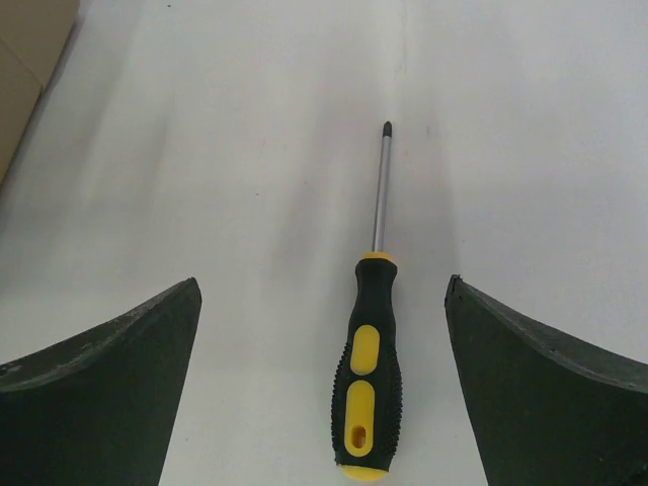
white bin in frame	No.
screwdriver pixel	(368, 376)
the spot at (469, 188) distance from lens (cm)	25
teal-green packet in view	No.
camera depth of the spot at (27, 384) (cm)	7
